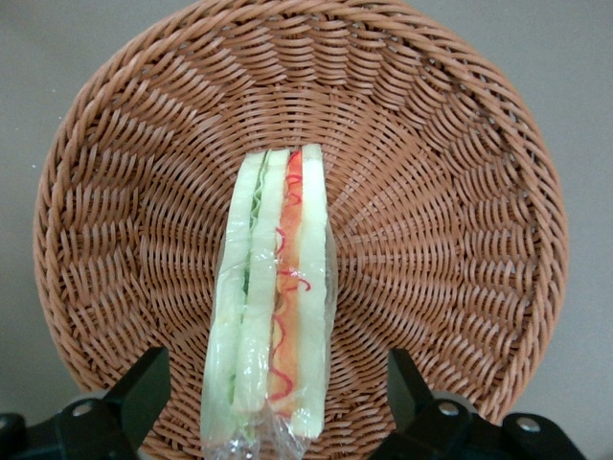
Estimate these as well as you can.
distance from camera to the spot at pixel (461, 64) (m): 0.179
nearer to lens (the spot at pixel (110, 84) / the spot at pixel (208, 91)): spot at pixel (110, 84)
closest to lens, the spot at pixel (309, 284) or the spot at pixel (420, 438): spot at pixel (420, 438)
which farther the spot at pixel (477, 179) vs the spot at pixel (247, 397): spot at pixel (477, 179)
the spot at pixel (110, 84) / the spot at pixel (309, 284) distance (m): 0.143
